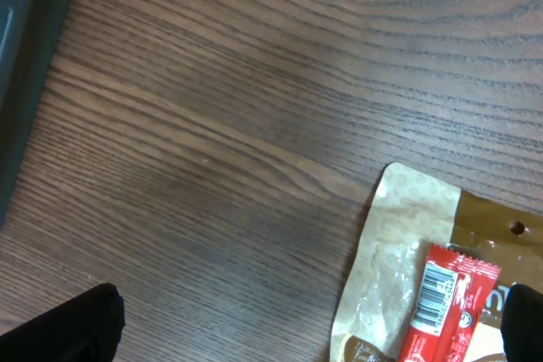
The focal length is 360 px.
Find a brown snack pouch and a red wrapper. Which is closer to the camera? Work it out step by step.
Brown snack pouch: pixel (423, 214), depth ~ 19.2 cm
Red wrapper: pixel (458, 277), depth ~ 17.2 cm
Depths: 17.2 < 19.2
Closer: red wrapper
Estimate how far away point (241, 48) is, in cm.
19.7
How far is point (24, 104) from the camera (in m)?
0.189
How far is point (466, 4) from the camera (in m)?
0.188
